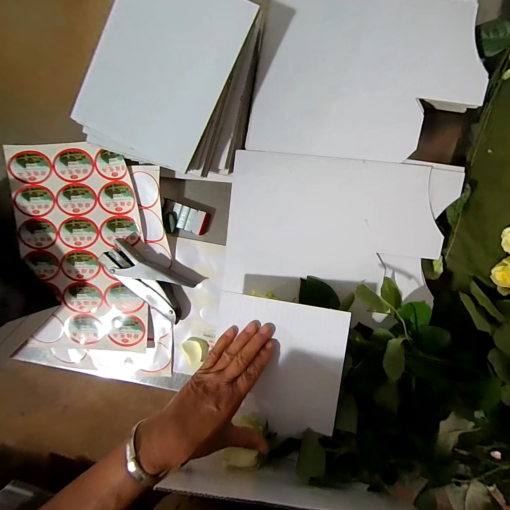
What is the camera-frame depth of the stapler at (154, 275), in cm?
38.1
